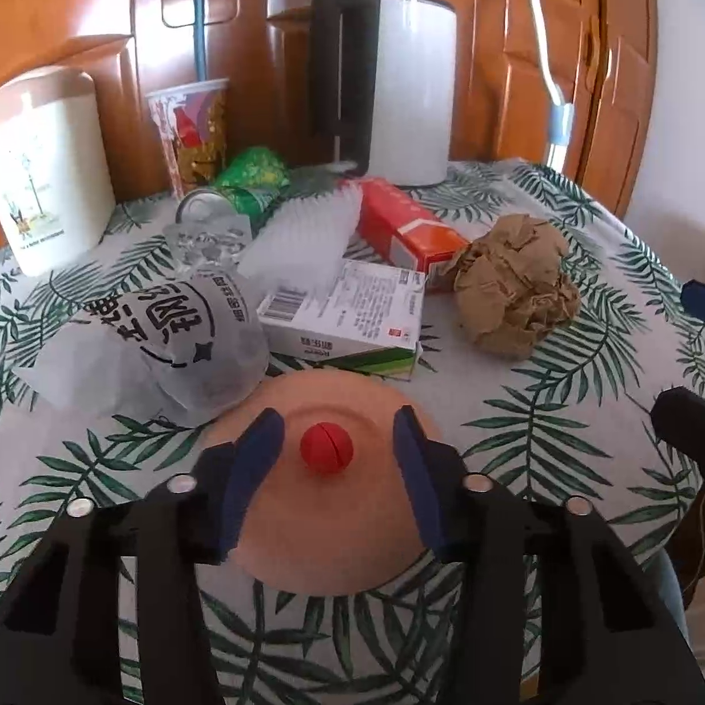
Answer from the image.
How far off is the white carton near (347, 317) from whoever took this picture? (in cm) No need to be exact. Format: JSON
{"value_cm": 16}
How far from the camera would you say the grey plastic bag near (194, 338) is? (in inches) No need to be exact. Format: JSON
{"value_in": 4}
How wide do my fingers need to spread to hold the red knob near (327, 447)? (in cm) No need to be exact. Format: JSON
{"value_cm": 2}
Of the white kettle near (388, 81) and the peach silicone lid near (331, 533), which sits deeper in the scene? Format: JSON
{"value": "white kettle"}
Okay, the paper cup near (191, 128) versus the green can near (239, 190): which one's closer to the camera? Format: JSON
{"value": "green can"}
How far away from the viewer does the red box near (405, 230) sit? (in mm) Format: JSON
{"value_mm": 212}
